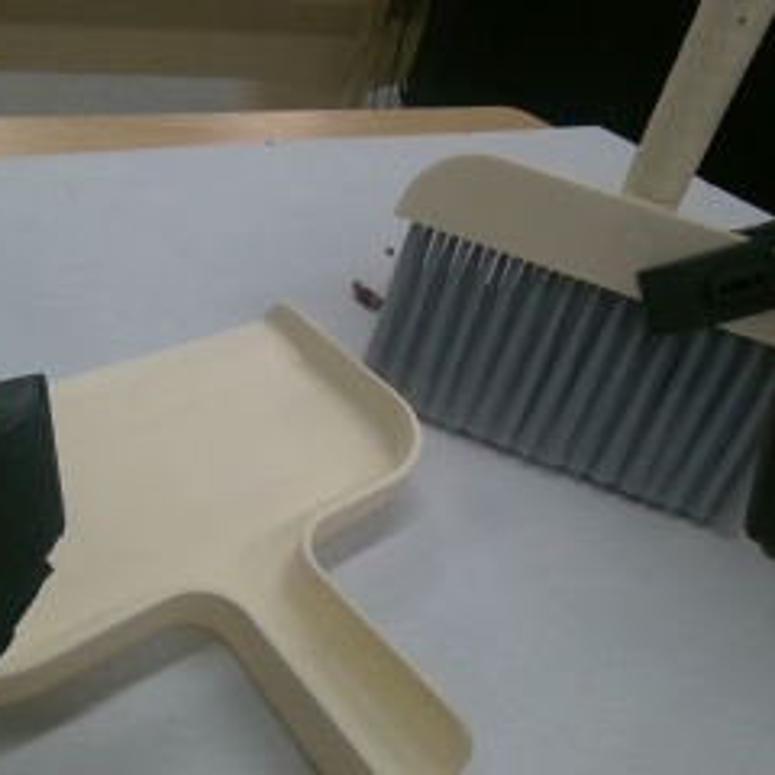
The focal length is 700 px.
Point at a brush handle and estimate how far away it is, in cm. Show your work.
Pixel: (650, 182)
Endpoints: (666, 81), (723, 110)
Size in the image = sqrt((723 - 666)**2 + (110 - 81)**2) = 64 px
Real size ~ 2.0 cm
Depth = focal length * real size / size in the image = 700 * 2.0 / 64 = 21.9 cm
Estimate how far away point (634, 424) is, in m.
0.253
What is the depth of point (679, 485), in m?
0.257
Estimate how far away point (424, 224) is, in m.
0.248
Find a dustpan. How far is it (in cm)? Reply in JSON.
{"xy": [240, 440], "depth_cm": 23.9}
